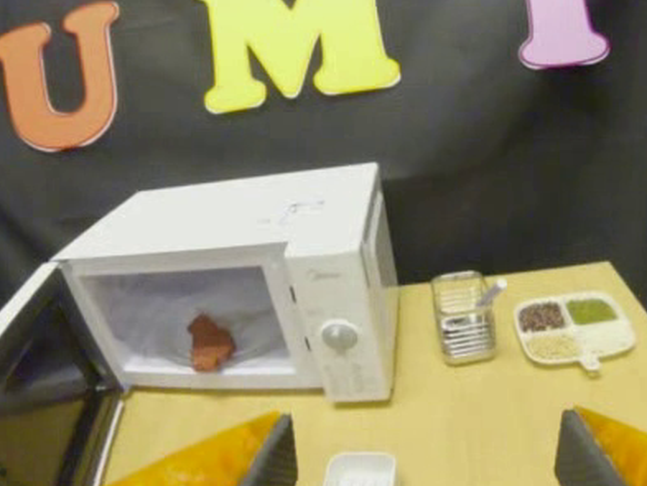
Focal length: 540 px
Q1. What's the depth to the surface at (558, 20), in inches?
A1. 29.5 inches

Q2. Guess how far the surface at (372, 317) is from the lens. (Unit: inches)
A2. 22.4 inches

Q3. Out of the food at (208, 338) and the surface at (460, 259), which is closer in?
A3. The food at (208, 338)

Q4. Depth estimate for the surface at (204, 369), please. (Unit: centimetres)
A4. 69.8 centimetres

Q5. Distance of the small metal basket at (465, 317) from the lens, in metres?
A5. 0.674 metres

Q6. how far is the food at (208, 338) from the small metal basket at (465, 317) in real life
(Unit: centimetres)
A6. 36.9 centimetres

